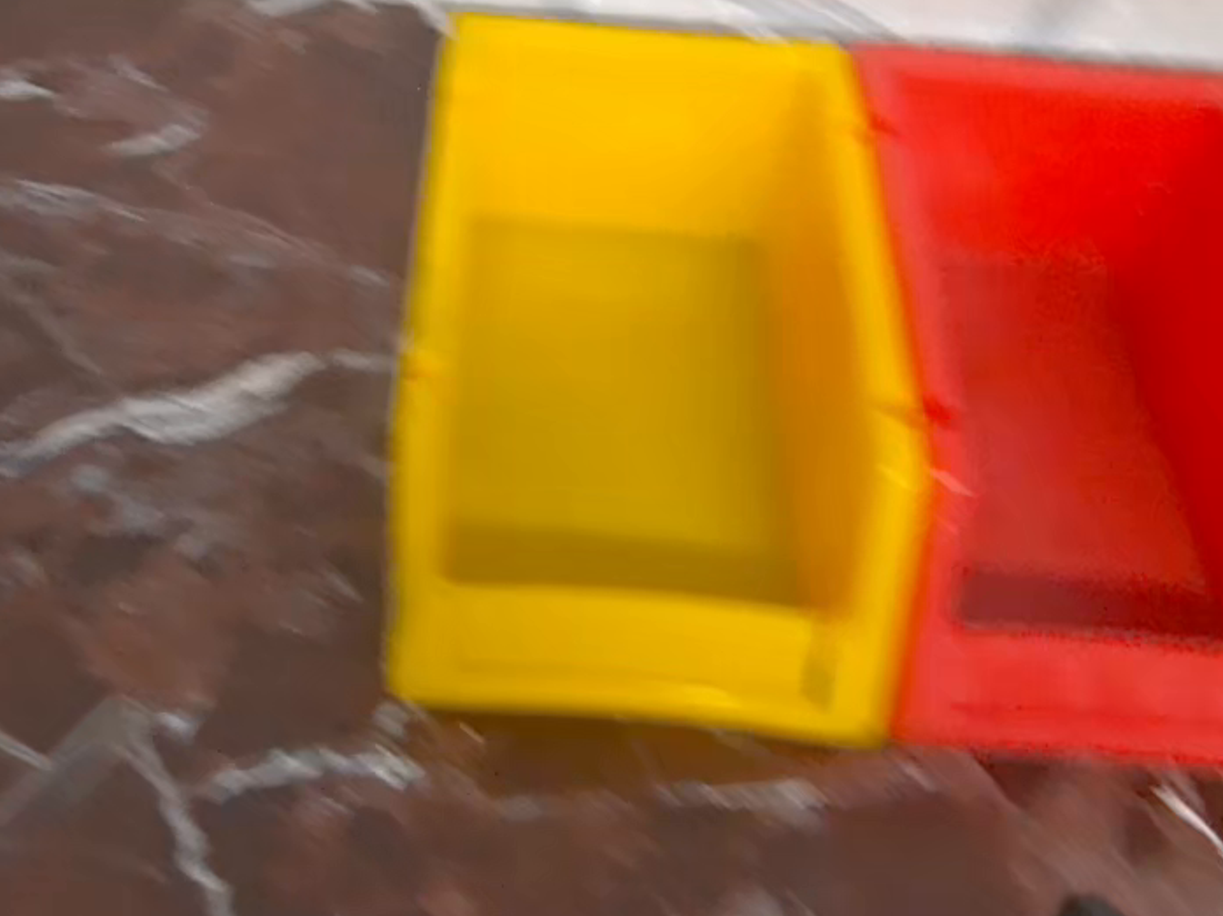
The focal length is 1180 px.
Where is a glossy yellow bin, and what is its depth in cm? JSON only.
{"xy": [653, 427], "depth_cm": 36.6}
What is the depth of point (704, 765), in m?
0.311
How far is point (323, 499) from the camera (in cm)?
35.2
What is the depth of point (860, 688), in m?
0.284
